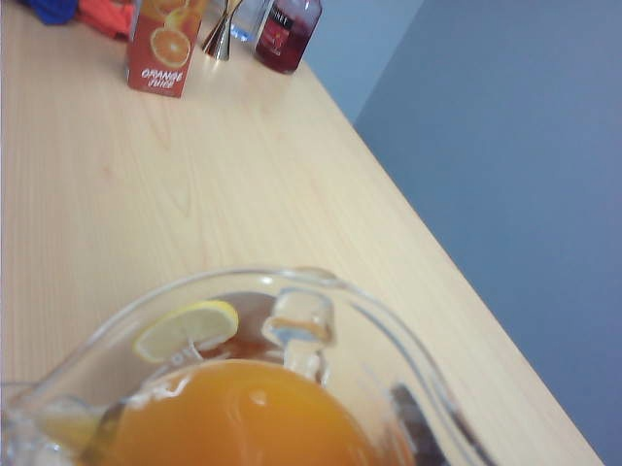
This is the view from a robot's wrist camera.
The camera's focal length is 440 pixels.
whether point (608, 157) is farther from the viewer than point (446, 405) Yes
does the camera sit more than 22 centimeters from point (161, 230) Yes
Determine whether point (120, 116) or point (530, 351) is closer to the camera. Point (120, 116) is nearer the lens.
Point (589, 287) — depth? The depth is 137.6 centimeters.
Could you estimate how far point (292, 100) is from the camera? Roughly 79.9 centimeters.
Taking depth into account, what's the distance between point (120, 116) and point (446, 405)? ~50.0 centimeters
Straight-line distance, point (292, 100) to point (530, 351)? Approximately 126.3 centimeters.
